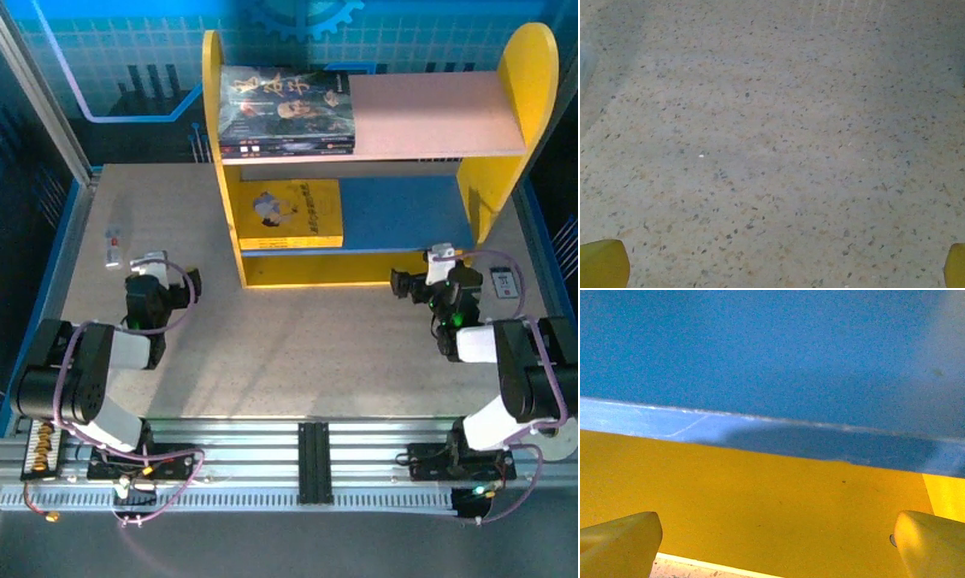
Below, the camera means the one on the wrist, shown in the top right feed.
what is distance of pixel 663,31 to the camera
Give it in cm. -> 30.1 centimeters or so.
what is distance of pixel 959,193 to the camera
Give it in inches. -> 7.7 inches from the camera.
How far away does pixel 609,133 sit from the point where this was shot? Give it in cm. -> I'd estimate 21.5 centimeters.
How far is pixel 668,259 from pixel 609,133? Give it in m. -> 0.102 meters
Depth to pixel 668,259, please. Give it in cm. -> It's 16.2 centimeters away.
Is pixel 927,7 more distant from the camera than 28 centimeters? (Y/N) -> Y
